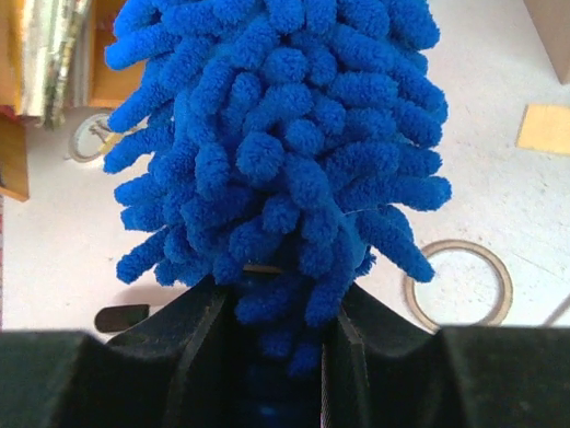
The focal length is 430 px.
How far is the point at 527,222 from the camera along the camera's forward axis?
40.7 cm

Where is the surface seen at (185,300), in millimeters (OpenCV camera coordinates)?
(-23, 20, 98)

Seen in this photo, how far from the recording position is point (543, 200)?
0.409 meters

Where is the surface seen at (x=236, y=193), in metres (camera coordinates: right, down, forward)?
(-0.011, -0.005, 0.099)

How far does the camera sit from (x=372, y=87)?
0.312 ft

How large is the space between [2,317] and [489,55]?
0.708 metres

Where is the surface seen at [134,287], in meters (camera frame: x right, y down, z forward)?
(-0.186, 0.090, 0.529)

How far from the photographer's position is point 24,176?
672 millimetres

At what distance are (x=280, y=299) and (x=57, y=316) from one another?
1.807 ft

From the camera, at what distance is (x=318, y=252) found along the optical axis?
0.323ft

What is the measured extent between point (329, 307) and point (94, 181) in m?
0.603

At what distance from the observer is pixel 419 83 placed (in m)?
0.103

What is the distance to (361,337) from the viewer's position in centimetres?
7.6

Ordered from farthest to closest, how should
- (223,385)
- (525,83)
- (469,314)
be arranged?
(525,83) → (469,314) → (223,385)

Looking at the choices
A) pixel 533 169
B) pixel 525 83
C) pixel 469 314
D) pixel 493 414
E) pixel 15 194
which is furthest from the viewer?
pixel 15 194

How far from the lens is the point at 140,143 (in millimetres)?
115

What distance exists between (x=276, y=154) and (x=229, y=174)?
1.3 centimetres

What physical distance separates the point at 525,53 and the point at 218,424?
52.3cm

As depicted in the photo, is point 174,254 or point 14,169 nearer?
point 174,254

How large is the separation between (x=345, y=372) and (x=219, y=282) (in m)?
0.043

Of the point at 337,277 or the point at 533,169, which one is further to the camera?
the point at 533,169

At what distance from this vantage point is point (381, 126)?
0.315 ft

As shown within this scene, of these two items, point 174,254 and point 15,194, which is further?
point 15,194
